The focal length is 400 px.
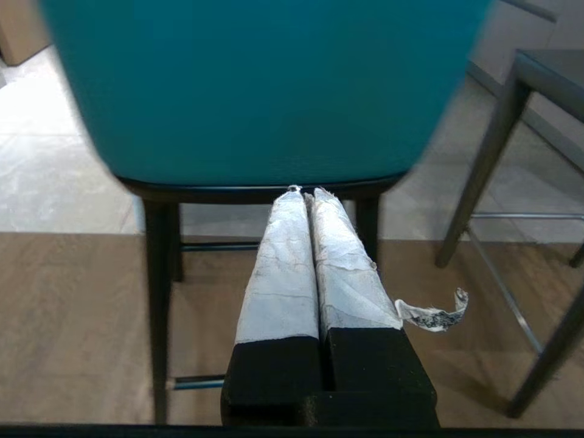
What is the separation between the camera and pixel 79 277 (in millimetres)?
1007

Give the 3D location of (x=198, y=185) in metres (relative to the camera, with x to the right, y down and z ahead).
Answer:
(-0.096, -0.034, 0.402)

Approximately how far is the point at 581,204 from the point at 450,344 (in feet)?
2.776

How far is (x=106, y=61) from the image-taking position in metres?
0.294

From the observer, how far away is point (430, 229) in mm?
1251

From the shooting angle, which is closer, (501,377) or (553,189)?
(501,377)

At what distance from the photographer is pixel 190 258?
108.9 centimetres

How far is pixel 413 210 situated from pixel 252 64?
1.107 metres

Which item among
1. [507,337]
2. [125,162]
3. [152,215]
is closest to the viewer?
[125,162]

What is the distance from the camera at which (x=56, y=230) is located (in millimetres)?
1141

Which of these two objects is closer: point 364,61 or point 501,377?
point 364,61

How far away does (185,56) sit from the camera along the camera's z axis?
0.961ft

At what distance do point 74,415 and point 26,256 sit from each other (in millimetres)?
518

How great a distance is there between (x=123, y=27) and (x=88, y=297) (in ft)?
2.813

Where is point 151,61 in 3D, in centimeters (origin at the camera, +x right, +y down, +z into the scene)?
(-10.7, -11.9, 29.4)

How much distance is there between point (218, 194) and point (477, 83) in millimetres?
2268

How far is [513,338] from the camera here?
95.2 cm

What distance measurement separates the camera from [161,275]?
0.532m

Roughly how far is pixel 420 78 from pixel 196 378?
591 millimetres

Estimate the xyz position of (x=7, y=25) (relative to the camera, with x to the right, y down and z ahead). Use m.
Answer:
(-1.591, -1.085, 2.117)

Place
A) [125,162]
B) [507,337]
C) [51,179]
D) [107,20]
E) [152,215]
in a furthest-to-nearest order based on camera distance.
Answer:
[51,179] → [507,337] → [152,215] → [125,162] → [107,20]

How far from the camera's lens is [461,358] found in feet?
2.965
